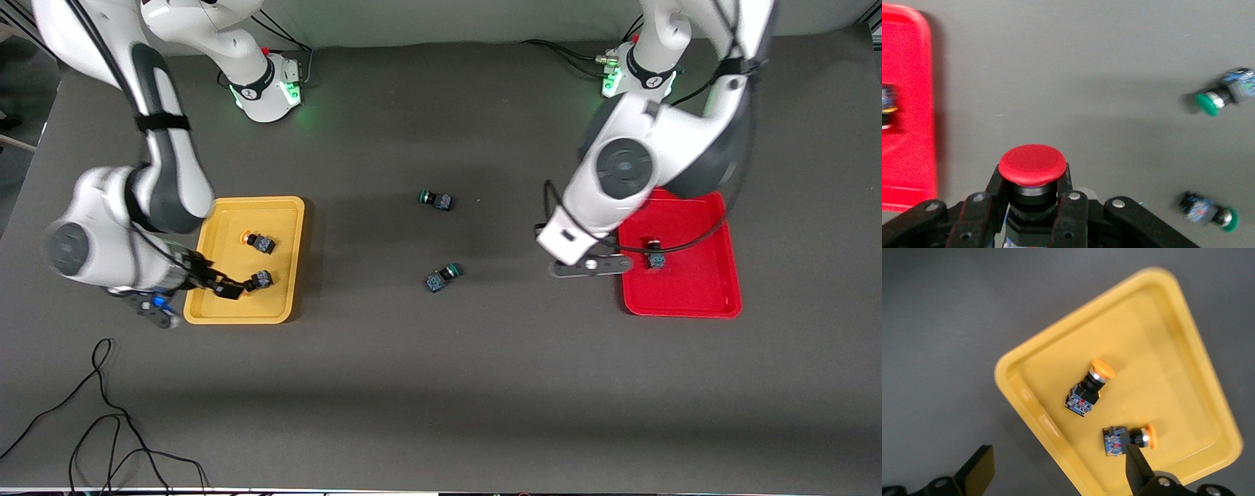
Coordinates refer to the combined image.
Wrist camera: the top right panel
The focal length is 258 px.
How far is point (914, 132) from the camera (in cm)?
40.9
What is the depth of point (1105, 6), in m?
0.348
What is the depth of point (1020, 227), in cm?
13.3
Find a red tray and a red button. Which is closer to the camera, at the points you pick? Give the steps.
Red tray: pixel (908, 49), depth ≈ 37.1 cm
Red button: pixel (1033, 165), depth ≈ 13.8 cm
Depths: 13.8 < 37.1
Closer: red button
